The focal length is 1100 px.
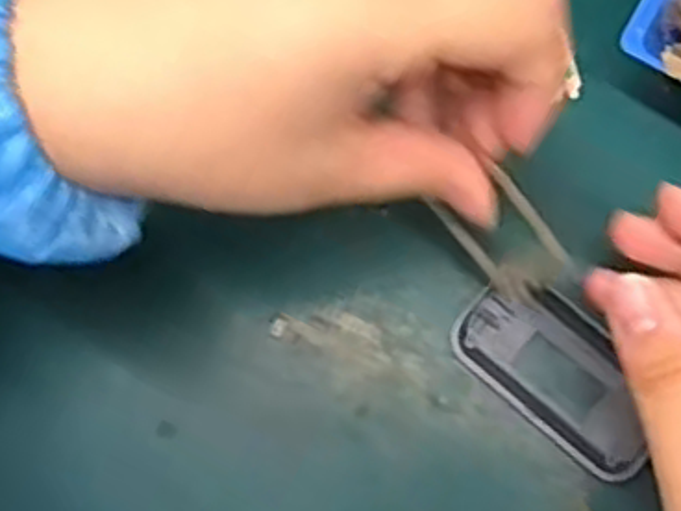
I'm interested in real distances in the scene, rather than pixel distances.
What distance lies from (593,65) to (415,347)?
0.117 m

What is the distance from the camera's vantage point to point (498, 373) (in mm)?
366

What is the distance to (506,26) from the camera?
0.252 m

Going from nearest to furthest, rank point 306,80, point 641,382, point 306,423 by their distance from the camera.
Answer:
point 306,80 < point 641,382 < point 306,423

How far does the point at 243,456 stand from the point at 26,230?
0.457ft

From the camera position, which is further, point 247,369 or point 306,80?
point 247,369

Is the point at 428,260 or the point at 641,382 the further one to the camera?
the point at 428,260

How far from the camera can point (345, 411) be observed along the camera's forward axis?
37.4 centimetres

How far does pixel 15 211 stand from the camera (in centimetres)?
25.6

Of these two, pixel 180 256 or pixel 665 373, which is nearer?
pixel 665 373

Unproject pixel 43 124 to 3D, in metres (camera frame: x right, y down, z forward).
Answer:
(-0.068, -0.030, 0.256)

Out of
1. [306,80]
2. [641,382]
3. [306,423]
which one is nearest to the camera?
[306,80]

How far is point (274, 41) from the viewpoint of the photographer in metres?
0.244

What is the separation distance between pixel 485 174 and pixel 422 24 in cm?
6.4

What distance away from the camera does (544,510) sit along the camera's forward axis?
36.5 centimetres

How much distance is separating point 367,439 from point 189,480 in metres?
0.061

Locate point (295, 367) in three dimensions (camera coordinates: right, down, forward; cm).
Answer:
(-1.5, 3.8, 37.7)

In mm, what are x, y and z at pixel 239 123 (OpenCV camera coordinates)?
(-23, -30, 252)

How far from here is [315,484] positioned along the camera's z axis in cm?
37.0

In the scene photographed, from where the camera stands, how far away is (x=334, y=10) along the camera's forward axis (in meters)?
0.243

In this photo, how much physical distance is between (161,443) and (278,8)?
18.2 centimetres

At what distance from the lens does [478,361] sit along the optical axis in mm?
367

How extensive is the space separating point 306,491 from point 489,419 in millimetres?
66
